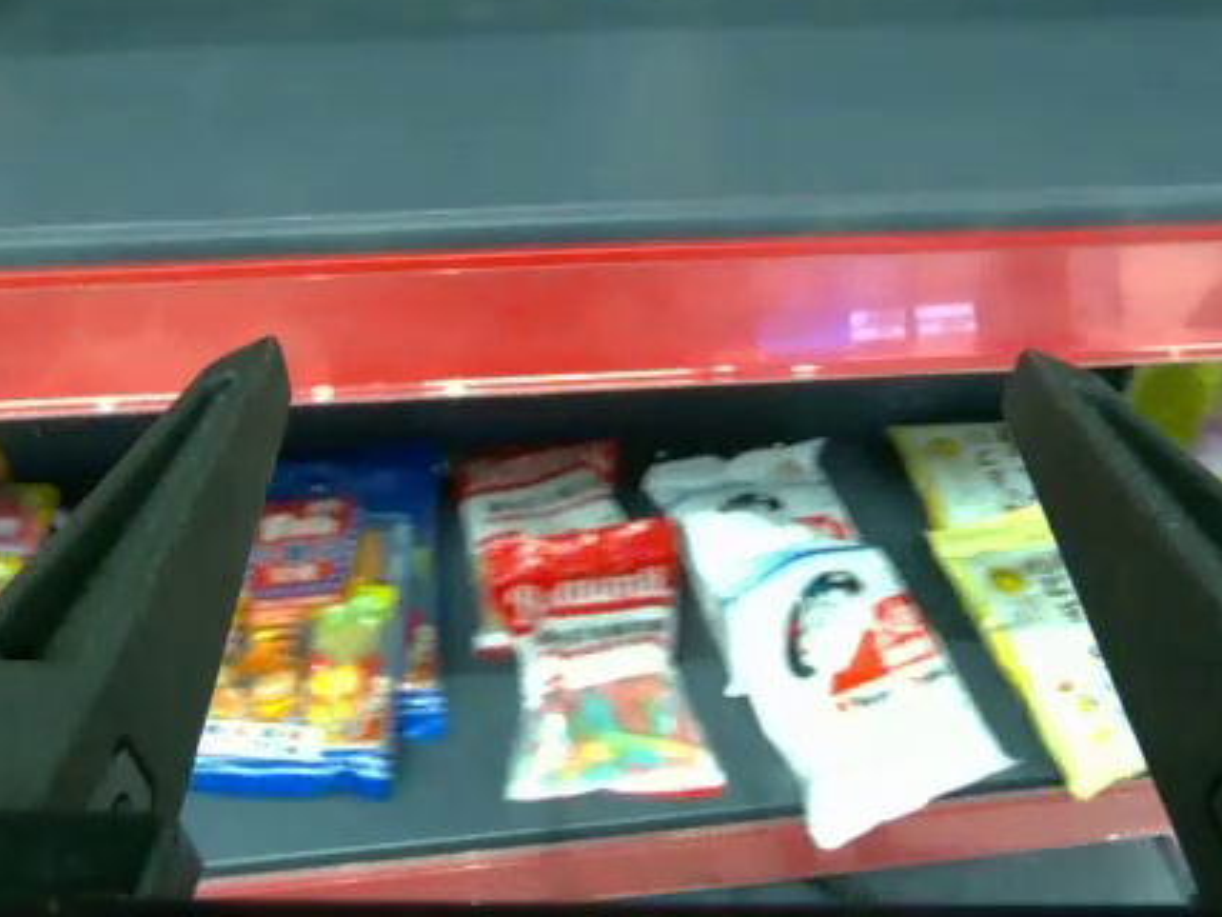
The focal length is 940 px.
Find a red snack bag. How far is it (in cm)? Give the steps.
Pixel: (581, 584)
Edges: (592, 533), (615, 789)
Apparent size = √((615 - 592)² + (789 - 533)²) = 257 px
Physical size ≈ 16.2 cm
Distance = focal length × physical size / apparent size = 940 × 16.2 / 257 = 59.3 cm
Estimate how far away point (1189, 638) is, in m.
0.091
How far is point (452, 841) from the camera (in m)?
0.532
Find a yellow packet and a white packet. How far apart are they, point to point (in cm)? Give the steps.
Yellow packet: at (1000, 561), depth ≈ 64.2 cm
White packet: at (866, 715), depth ≈ 54.6 cm
Offset in the image plane ≈ 14.2 cm
Depth offset = 64.2 - 54.6 = 9.6 cm
Total distance = √(offset in the image plane² + depth offset²) = √(14.2² + 9.6²) = 17.1 cm
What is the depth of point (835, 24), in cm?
34.6
